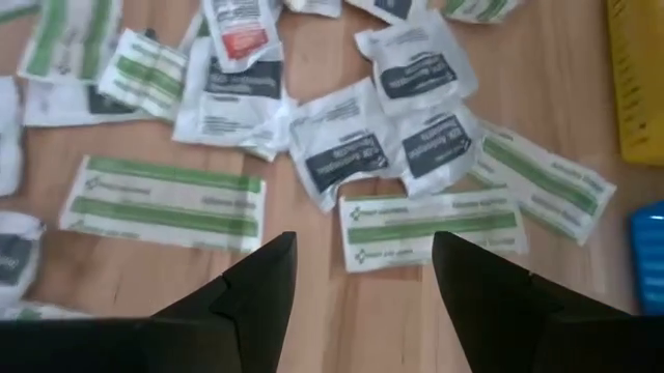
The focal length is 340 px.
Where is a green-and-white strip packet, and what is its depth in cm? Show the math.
Position in the image: (167, 205)
Edge pixels: (70, 192), (263, 217)
Size in pixels = sqrt((263 - 70)^2 + (217 - 192)^2) = 195 px
True size ≈ 8.4 cm
Distance = focal length * true size / size in pixels = 340 * 8.4 / 195 = 14.6 cm
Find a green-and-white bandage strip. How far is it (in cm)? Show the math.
Position in the image: (141, 82)
Edge pixels: (111, 60), (181, 90)
Size in pixels = sqrt((181 - 111)^2 + (90 - 60)^2) = 76 px
True size ≈ 3.4 cm
Distance = focal length * true size / size in pixels = 340 * 3.4 / 76 = 15.2 cm
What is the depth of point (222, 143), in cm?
15.5
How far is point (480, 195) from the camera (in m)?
0.168
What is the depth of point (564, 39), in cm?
19.4
